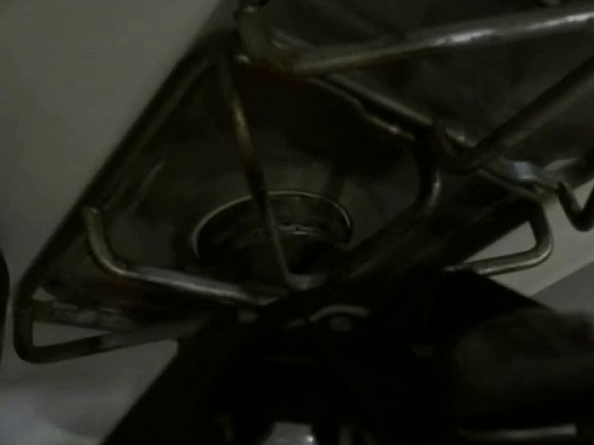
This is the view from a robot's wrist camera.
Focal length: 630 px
[request] checking depth order, pixel 344,54 or pixel 389,258 nearer the camera?
[reply] Pixel 344,54
[request] What depth does the camera see pixel 164,191 at?
[reply] 29.1 centimetres
[request] what's the real distance pixel 463,81 to pixel 344,54
[reply] 7.5 centimetres
[request] How far away from the viewer does pixel 452,164 sit?
[reply] 25.7 centimetres
[request] Distance of pixel 328,185 from camera < 10 centimetres? Return a boolean.
[reply] False
[request] what's the real distance pixel 256,228 to pixel 452,164
[reply] 10.9 centimetres
